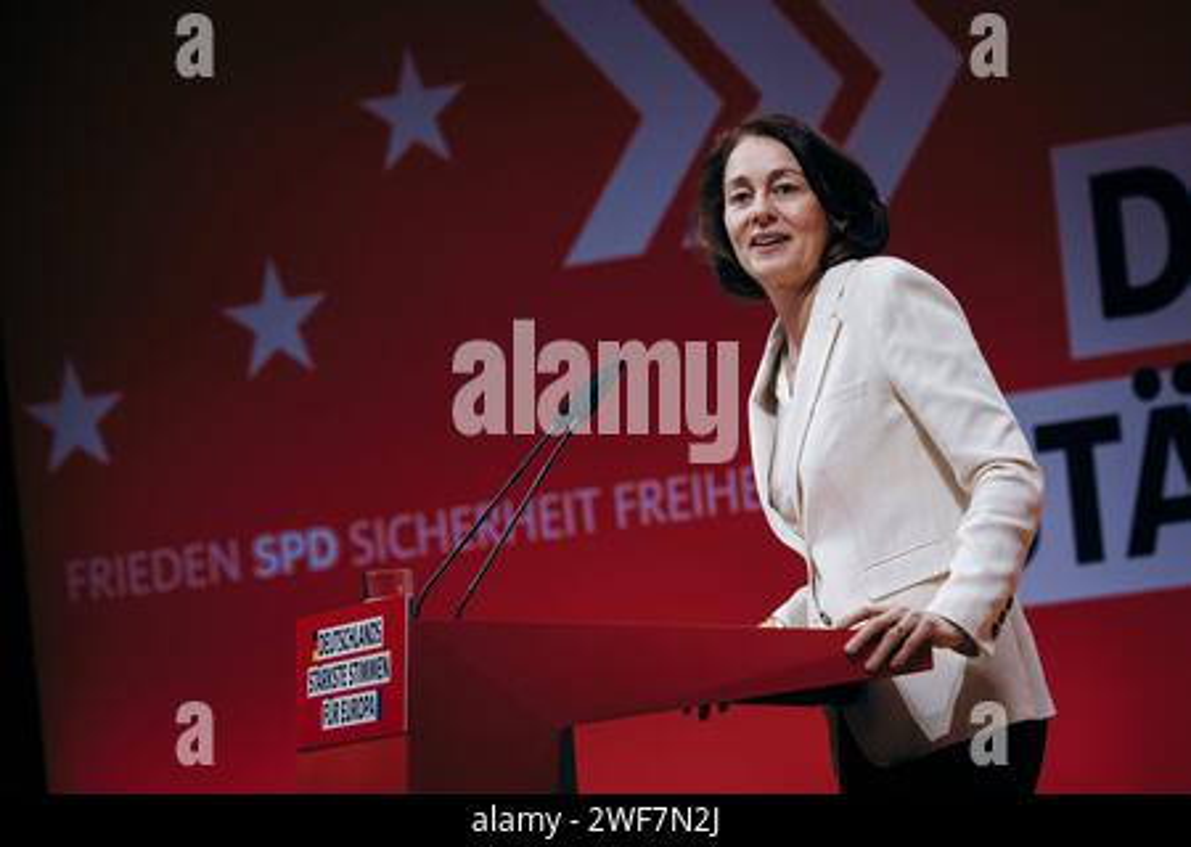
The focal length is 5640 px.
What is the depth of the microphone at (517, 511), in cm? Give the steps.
Edge pixels: (596, 372), (418, 615)
True span across the line of sight ≈ 34.9 cm
Span in the image = √((596 − 418)² + (615 − 372)²) = 301 px
Depth = focal length × true span ÷ span in the image = 5640 × 34.9 ÷ 301 = 653.9 cm
